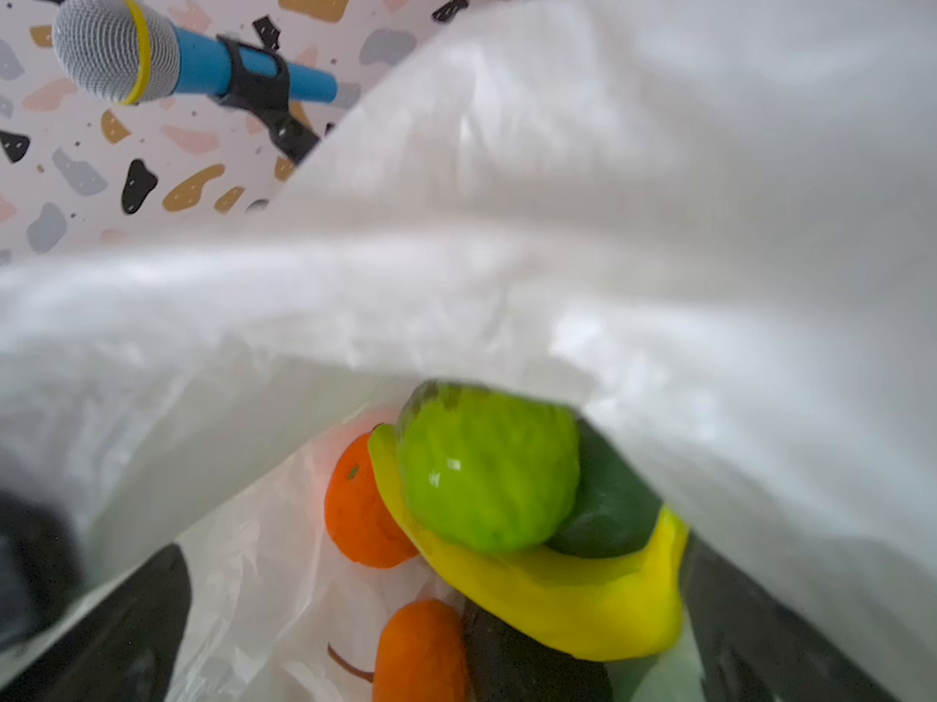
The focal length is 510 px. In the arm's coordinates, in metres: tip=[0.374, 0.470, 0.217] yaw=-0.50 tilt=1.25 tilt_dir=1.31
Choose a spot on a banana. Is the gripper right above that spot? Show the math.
Banana: at (580, 600)
Going straight down, the gripper lands at: (651, 643)
Offset right in the image: about -0.019 m
Offset up in the image: about 0.012 m
Image right, in the arm's axes = (cos(yaw), sin(yaw)) = (cos(-0.50), sin(-0.50)) = (0.878, -0.479)
Image up, in the arm's axes = (-sin(yaw), cos(yaw)) = (0.479, 0.878)
Move = offset right * image right + offset up * image up = -0.019 * (0.878, -0.479) + 0.012 * (0.479, 0.878) = (-0.011, 0.020) m
Goal = tip + move = (0.374, 0.470) + (-0.011, 0.020) = (0.363, 0.490) m
Length of the move = sqrt((-0.011)^2 + 0.020^2) = 0.023 m
Lined up (within 0.02 m)? 0.023 >= 0.02, so no
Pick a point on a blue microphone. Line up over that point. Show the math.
Blue microphone: at (134, 46)
Going straight down, the gripper lands at: (651, 643)
Offset right in the image: about -0.127 m
Offset up in the image: about 0.222 m
Image right, in the arm's axes = (cos(yaw), sin(yaw)) = (cos(-0.50), sin(-0.50)) = (0.878, -0.479)
Image up, in the arm's axes = (-sin(yaw), cos(yaw)) = (0.479, 0.878)
Move = offset right * image right + offset up * image up = -0.127 * (0.878, -0.479) + 0.222 * (0.479, 0.878) = (-0.005, 0.256) m
Goal = tip + move = (0.374, 0.470) + (-0.005, 0.256) = (0.369, 0.726) m
Length of the move = sqrt((-0.005)^2 + 0.256^2) = 0.256 m
Lined up before moving (within 0.02 m)? 0.256 >= 0.02, so no
